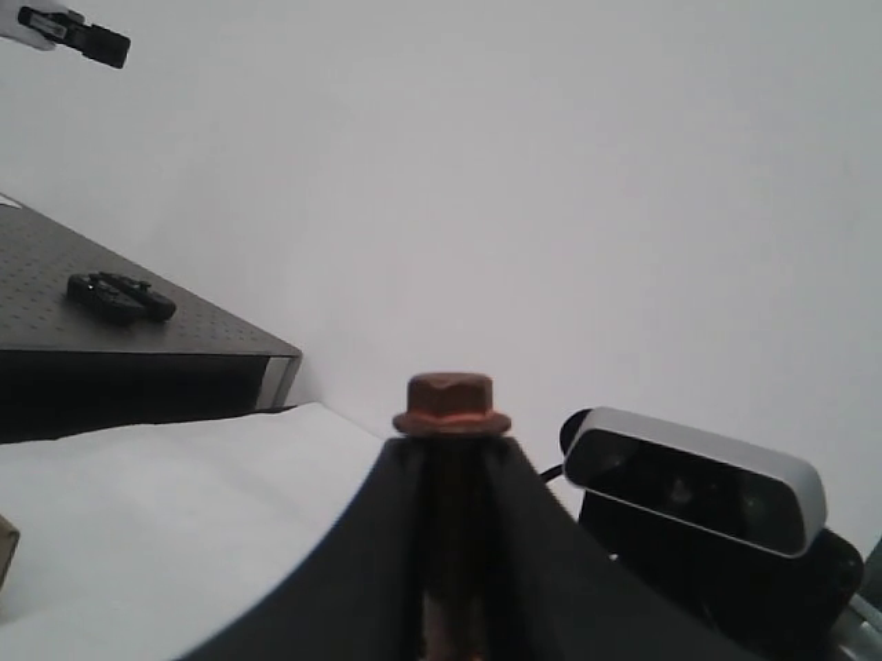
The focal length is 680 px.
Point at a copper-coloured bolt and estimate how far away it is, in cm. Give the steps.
Position in the image: (448, 402)
Edge pixels: (452, 373), (452, 435)
Apparent size = 435 - 373 = 62 px
Actual size: about 1.0 cm
Distance from the camera = focal length * actual size / apparent size = 680 * 1.0 / 62 = 11.0 cm
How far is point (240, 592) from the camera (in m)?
0.444
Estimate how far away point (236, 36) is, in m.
0.979
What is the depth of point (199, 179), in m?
0.998
